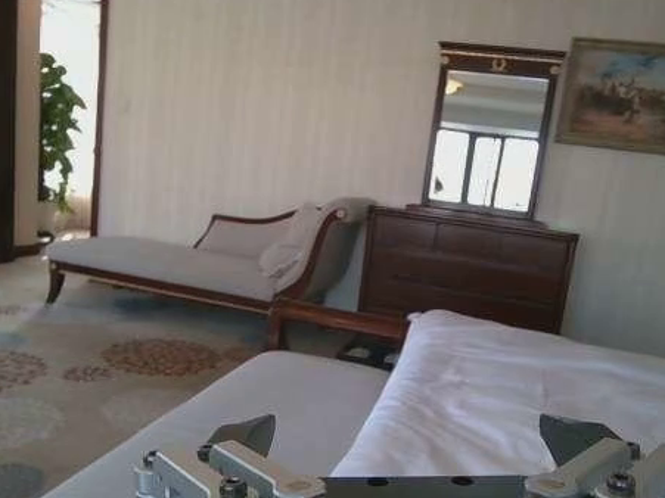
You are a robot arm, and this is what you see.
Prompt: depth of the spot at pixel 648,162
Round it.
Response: 3.3 m.

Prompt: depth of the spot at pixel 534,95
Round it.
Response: 3.4 m.

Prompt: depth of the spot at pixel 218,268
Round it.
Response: 3.4 m.

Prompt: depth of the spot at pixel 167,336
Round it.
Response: 3.2 m.

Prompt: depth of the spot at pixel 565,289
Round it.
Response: 3.0 m.

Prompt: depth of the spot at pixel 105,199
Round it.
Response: 4.2 m.

